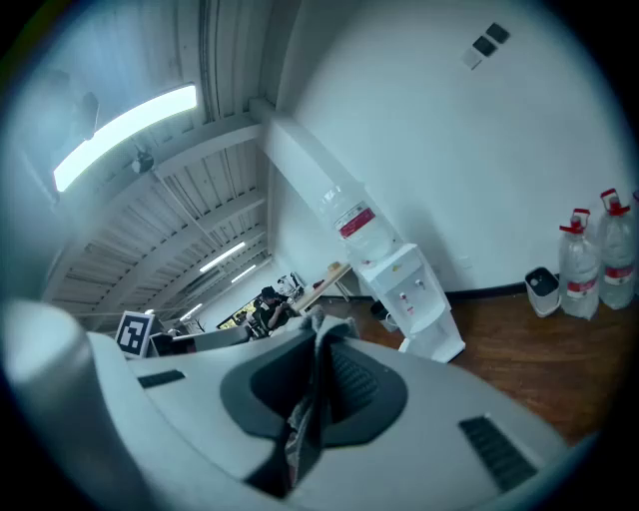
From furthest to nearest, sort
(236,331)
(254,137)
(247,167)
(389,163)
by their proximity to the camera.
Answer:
(247,167) → (254,137) → (389,163) → (236,331)

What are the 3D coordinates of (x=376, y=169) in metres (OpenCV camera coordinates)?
(0.447, -0.663, 1.030)

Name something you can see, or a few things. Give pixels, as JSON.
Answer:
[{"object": "grey cloth", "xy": [299, 438]}]

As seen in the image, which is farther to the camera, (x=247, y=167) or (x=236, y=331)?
(x=247, y=167)

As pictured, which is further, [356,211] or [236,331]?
[356,211]

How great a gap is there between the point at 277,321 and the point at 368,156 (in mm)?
2205

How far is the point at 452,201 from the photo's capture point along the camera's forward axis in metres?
0.744

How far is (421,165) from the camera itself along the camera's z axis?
30.48 inches

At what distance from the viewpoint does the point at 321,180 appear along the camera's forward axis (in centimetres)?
121.1

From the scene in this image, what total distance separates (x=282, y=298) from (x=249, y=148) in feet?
7.613

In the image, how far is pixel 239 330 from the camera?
0.602 ft

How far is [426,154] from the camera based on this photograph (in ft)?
2.324

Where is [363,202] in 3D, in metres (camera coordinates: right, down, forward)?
(0.216, -0.254, 0.686)

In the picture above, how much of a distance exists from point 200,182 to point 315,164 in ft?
6.058

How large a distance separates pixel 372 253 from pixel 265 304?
1.891 meters

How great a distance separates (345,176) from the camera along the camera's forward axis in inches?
47.38

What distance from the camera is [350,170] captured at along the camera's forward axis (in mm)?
1202

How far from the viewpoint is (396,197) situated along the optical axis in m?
1.048
